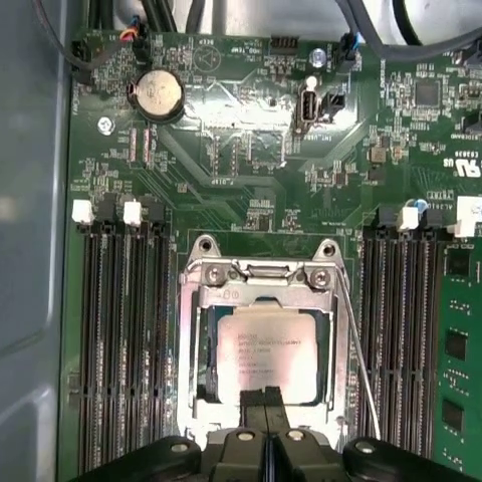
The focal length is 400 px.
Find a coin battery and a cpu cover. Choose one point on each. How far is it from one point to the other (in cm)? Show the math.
Coin battery: pixel (159, 93), depth ≈ 17.3 cm
Cpu cover: pixel (257, 291), depth ≈ 17.3 cm
Offset in the image plane ≈ 9.6 cm
Depth offset = 17.3 − 17.3 = 0.0 cm
Straight-line distance = √(offset in the image plane² + depth offset²) = √(9.6² + 0.0²) = 9.6 cm
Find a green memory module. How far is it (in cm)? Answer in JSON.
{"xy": [466, 351], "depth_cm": 16.0}
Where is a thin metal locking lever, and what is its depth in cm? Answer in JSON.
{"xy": [360, 351], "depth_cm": 17.9}
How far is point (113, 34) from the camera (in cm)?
17.9
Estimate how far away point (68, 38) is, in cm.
17.3
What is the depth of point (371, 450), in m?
0.104
